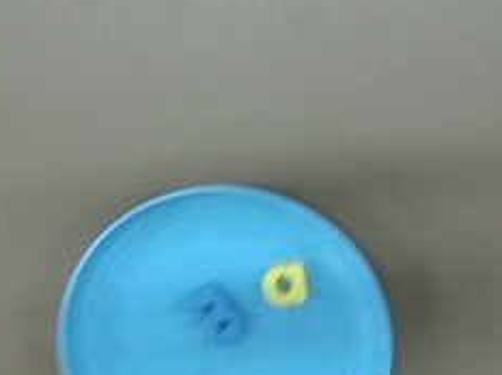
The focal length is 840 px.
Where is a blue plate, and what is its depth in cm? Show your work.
Position in the image: (225, 371)
Edges: (59, 343), (391, 343)
Apparent span = 391 - 59 = 332 px
Physical span ≈ 19.7 cm
Distance = focal length · physical span / apparent span = 840 · 19.7 / 332 = 49.8 cm
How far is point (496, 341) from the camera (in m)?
0.507
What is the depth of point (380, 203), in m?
0.498
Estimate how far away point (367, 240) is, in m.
0.503
